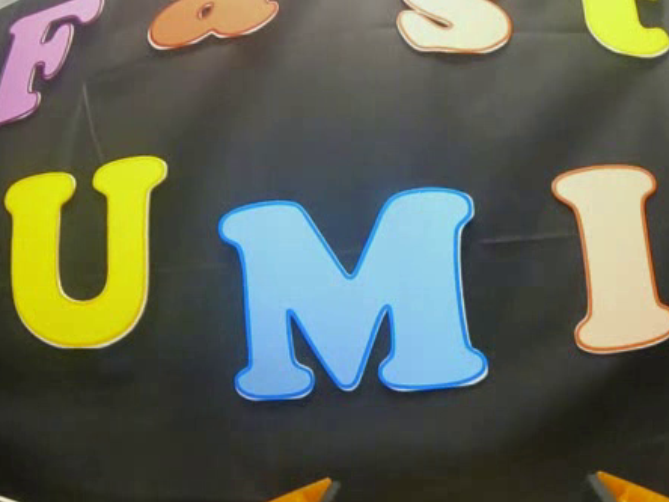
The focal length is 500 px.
Question: Check: the spot at pixel (407, 279) nearer than 79 cm to camera? (Y/N)
Answer: Y

Question: Tell me the distance from the camera to the spot at pixel (665, 234). Use a full sentence.
Answer: Looking through the camera, the spot at pixel (665, 234) is about 55 cm away.

Question: What's the camera depth reading for the spot at pixel (520, 356)? Use a full sentence.
Answer: In this image, the depth of the spot at pixel (520, 356) is roughly 56 cm.

